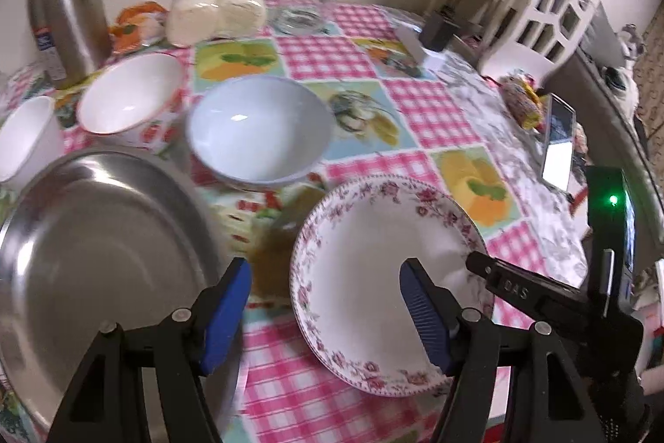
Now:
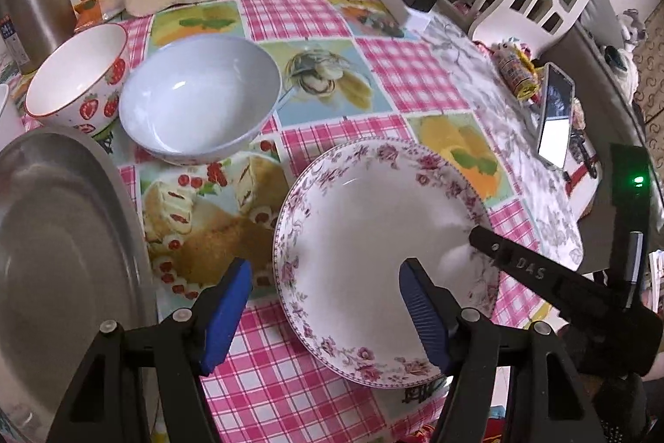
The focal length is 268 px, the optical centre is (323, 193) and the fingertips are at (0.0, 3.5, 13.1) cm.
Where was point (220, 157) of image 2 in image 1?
[279, 186]
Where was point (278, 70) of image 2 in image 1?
[329, 114]
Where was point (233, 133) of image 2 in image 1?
[290, 166]
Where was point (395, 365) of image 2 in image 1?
[398, 377]
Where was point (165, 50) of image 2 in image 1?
[223, 87]
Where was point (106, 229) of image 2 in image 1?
[174, 242]
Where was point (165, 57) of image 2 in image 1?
[224, 94]
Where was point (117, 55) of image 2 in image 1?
[176, 86]
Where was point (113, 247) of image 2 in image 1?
[183, 259]
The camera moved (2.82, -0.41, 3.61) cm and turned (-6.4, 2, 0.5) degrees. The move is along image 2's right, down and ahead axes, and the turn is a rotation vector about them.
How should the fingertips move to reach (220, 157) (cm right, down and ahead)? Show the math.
In image 1: (279, 186)
Lens distortion: too large to triangulate
Depth ≈ 15.7 cm
Right of the camera ≈ -6.4 cm
Down from the camera ≈ -2.2 cm
From the fingertips = (right, down, depth) − fingertips = (-6.4, -2.2, 15.7) − (0.0, 3.5, 13.1) = (-6.4, -5.7, 2.6) cm
Would closing now pinch that exact spot? no
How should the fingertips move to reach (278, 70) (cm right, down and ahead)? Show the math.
In image 1: (329, 114)
Lens distortion: too large to triangulate
Depth ≈ 17.0 cm
Right of the camera ≈ -3.1 cm
Down from the camera ≈ -8.5 cm
From the fingertips = (right, down, depth) − fingertips = (-3.1, -8.5, 17.0) − (0.0, 3.5, 13.1) = (-3.1, -12.0, 3.9) cm
Would closing now pinch that exact spot? no
